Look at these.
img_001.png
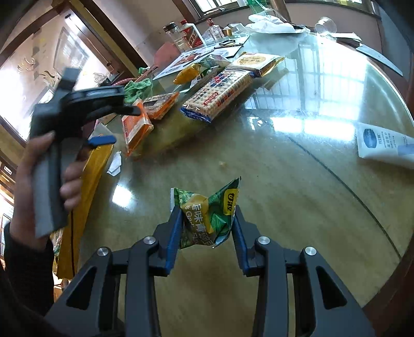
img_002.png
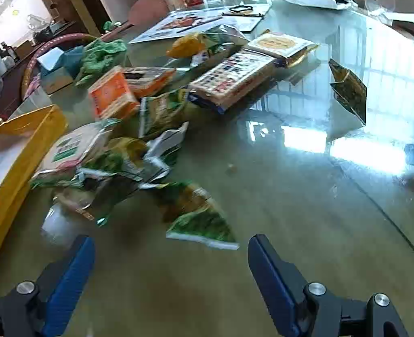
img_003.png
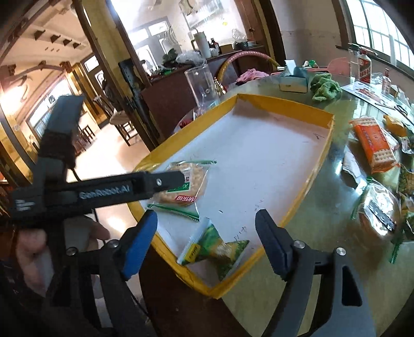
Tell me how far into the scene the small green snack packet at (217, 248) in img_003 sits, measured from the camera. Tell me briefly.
Roughly 129mm from the viewpoint.
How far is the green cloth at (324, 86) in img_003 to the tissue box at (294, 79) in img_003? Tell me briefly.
About 90mm apart.
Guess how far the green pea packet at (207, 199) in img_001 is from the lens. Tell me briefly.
115mm.
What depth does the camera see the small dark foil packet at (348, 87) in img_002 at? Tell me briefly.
Roughly 200mm from the viewpoint.
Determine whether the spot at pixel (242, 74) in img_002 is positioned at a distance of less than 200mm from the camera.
No.
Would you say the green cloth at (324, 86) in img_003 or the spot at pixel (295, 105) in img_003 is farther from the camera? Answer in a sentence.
The green cloth at (324, 86) in img_003 is the more distant one.
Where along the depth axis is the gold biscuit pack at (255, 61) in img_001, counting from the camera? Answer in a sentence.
It's roughly 216mm from the lens.
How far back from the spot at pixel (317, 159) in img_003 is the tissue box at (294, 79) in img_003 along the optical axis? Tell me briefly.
Looks like 140mm.
